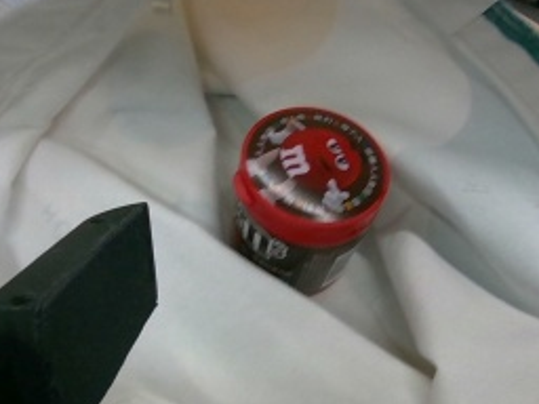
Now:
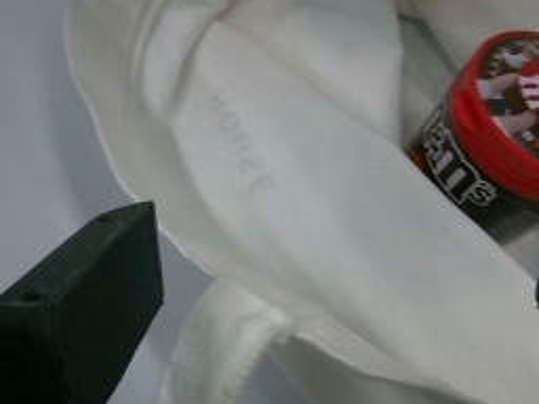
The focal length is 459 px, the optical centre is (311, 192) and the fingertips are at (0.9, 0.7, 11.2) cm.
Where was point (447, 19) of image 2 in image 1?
[252, 97]
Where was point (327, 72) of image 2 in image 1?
[147, 166]
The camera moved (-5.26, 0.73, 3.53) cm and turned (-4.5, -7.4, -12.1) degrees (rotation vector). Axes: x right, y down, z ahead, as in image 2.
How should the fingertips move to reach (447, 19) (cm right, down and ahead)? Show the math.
In image 1: (252, 97)
Lens distortion: small
Corrected for the turn = (252, 97) rotated by (4.5, 7.4, 12.1) degrees = (336, 55)
Disparity in x = 336 - 447 = -111 px
Pixels from centre = 336 - 311 = 25 px
Depth = (focal length * move right - pixels from centre * move ahead) / disparity = (459 * (-5.26) - 25 * 3.53) / (-111) = (-2414.34 - 88.25) / (-111) = -2502.59 / (-111) = 22.5 cm
Right of the camera = (x - centre x) * depth / focal length = (447 - 311) * 22.5 / 459 = 6.7 cm
Down from the camera = (y - centre y) * depth / focal length = (19 - 192) * 22.5 / 459 = -8.5 cm
From the fingertips = (right, down, depth) - fingertips = (6.7, -8.5, 22.5) - (0.9, 0.7, 11.2) = (5.8, -9.2, 11.3) cm
Would the fingertips close on that exact spot? no
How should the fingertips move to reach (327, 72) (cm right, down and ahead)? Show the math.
In image 1: (147, 166)
Lens distortion: small
Corrected for the turn = (147, 166) rotated by (4.5, 7.4, 12.1) degrees = (222, 104)
Disparity in x = 222 - 327 = -105 px
Pixels from centre = 222 - 311 = -89 px
Depth = (focal length * move right - pixels from centre * move ahead) / disparity = (459 * (-5.26) - (-89) * 3.53) / (-105) = (-2414.34 - (-314.17)) / (-105) = -2100.17 / (-105) = 20.0 cm
Right of the camera = (x - centre x) * depth / focal length = (327 - 311) * 20.0 / 459 = 0.7 cm
Down from the camera = (y - centre y) * depth / focal length = (72 - 192) * 20.0 / 459 = -5.2 cm
From the fingertips = (right, down, depth) - fingertips = (0.7, -5.2, 20.0) - (0.9, 0.7, 11.2) = (-0.2, -5.9, 8.8) cm
Would the fingertips close on that exact spot? no
